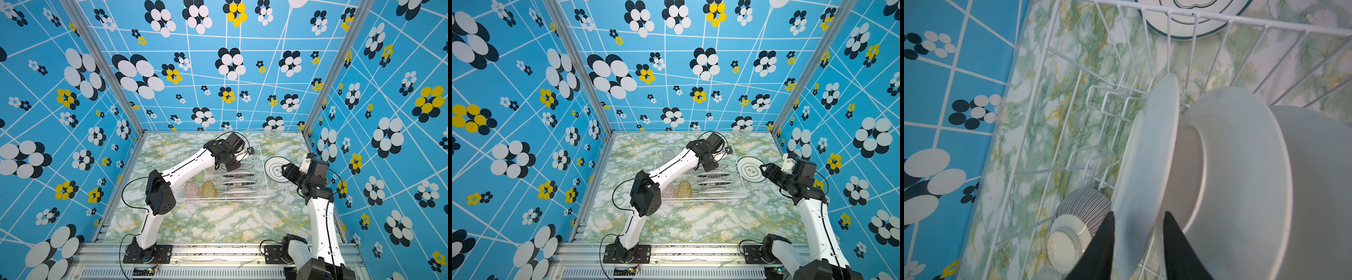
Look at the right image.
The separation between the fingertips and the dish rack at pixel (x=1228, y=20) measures 15.6 cm.
